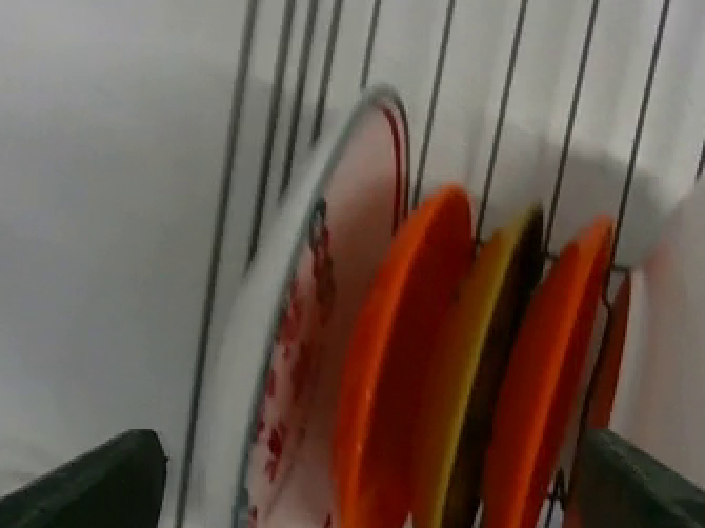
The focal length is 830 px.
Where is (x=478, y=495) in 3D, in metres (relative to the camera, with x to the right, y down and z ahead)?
(0.042, 0.076, 0.264)

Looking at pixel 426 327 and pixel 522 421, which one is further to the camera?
pixel 426 327

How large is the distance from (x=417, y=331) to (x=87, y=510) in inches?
6.70

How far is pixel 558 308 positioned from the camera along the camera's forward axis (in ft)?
0.82

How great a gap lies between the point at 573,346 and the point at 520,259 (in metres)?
0.04

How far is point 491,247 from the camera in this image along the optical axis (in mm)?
267

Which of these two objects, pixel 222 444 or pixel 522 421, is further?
pixel 522 421

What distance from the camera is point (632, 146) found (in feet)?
1.21

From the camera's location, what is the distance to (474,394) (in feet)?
0.81

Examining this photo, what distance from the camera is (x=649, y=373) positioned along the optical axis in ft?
0.76

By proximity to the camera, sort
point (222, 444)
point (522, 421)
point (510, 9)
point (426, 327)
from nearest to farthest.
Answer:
point (222, 444)
point (522, 421)
point (426, 327)
point (510, 9)

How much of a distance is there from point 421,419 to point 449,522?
0.113 ft

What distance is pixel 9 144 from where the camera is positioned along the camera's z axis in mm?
374

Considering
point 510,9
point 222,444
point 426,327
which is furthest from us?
point 510,9

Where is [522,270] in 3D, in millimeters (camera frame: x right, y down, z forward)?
(56, 2, 270)

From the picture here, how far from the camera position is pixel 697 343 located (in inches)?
8.47

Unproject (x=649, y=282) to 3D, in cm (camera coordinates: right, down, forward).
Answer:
(9.3, 0.6, 25.4)

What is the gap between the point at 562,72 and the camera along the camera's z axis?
36.8 centimetres

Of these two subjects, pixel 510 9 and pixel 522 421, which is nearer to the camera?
pixel 522 421

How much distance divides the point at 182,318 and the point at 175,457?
0.217 feet

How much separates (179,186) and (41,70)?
7.6 cm

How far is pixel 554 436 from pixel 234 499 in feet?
0.36

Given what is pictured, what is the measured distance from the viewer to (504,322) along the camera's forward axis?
258mm
